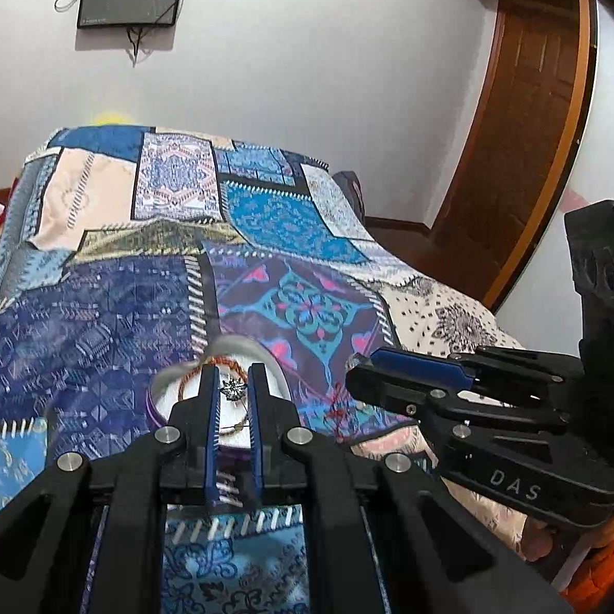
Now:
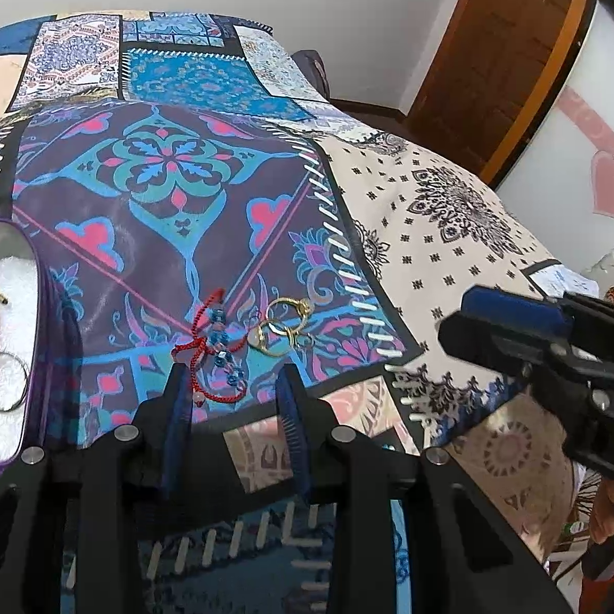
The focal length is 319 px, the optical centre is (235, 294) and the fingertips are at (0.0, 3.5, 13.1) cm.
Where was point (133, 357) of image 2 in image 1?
[307, 411]
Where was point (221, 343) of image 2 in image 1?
[345, 407]
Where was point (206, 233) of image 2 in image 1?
[334, 352]
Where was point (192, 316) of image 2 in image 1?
[330, 394]
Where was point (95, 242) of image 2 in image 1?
[281, 352]
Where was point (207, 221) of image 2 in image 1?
[334, 346]
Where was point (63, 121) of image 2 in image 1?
[237, 267]
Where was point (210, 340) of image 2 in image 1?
[340, 405]
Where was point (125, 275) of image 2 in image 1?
[299, 372]
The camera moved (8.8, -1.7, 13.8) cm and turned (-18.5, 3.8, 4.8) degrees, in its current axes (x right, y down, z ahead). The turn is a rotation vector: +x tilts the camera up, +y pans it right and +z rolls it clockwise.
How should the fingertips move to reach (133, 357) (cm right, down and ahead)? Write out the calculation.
Same point in image 1: (307, 411)
Lens distortion: too large to triangulate
Estimated depth: about 12.4 cm
Right of the camera: about -4.2 cm
Down from the camera: about 2.6 cm
Offset = (right, down, depth) - fingertips = (-4.2, 2.6, 12.4) - (0.0, 3.5, 13.1) = (-4.2, -0.9, -0.7) cm
If I closed now, would that point be between the fingertips? maybe
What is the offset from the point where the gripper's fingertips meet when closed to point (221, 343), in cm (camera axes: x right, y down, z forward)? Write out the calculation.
Same point in image 1: (345, 407)
Lens distortion: too large to triangulate
Estimated depth: about 13.8 cm
Right of the camera = (x - centre x) * depth / focal length = (221 - 235) * 13.8 / 319 = -0.6 cm
Down from the camera = (y - centre y) * depth / focal length = (343 - 294) * 13.8 / 319 = 2.1 cm
Offset = (right, down, depth) - fingertips = (-0.6, 2.1, 13.8) - (0.0, 3.5, 13.1) = (-0.6, -1.4, 0.7) cm
If I closed now, would that point be between the fingertips? maybe
